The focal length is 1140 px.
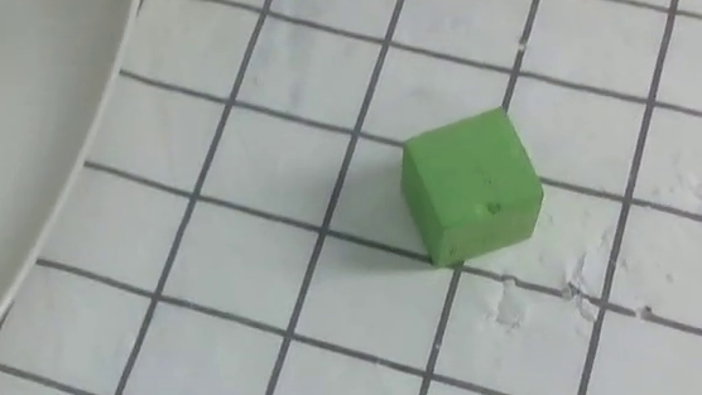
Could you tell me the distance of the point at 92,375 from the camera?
378 millimetres

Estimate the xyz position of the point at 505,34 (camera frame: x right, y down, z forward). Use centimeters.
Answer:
(5.7, -6.0, 43.9)

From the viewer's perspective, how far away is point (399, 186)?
41.1cm

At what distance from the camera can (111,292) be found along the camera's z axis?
392 millimetres

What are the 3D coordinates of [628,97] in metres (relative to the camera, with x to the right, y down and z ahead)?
(0.099, -0.035, 0.426)

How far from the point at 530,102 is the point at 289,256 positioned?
105mm

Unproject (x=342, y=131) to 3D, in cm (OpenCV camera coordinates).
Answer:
(-0.3, -2.4, 42.1)

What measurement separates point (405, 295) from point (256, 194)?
6.5cm

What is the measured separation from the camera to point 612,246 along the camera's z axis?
0.400 metres

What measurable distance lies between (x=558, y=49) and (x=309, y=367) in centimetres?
15.3

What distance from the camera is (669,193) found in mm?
409

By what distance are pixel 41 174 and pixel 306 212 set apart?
0.313 feet

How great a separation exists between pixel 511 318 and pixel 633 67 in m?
0.109

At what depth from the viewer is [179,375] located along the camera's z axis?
37.9cm

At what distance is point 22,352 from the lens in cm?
38.1

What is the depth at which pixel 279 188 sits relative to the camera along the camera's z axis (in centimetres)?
41.1

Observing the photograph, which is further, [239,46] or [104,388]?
[239,46]

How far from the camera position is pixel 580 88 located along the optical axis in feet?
1.405

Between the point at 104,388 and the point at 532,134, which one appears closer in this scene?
the point at 104,388

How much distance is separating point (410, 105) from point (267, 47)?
6.0cm
